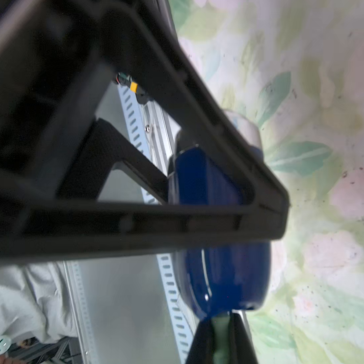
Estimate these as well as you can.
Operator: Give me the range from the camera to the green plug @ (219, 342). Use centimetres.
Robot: 7.4 cm
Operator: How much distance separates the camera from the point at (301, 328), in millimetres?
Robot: 173 mm
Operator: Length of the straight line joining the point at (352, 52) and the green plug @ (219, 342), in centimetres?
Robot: 17.7 cm
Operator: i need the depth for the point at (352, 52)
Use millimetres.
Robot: 135 mm
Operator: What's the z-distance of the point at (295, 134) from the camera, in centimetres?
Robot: 16.7 cm
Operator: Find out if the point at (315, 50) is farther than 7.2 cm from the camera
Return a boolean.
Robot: True
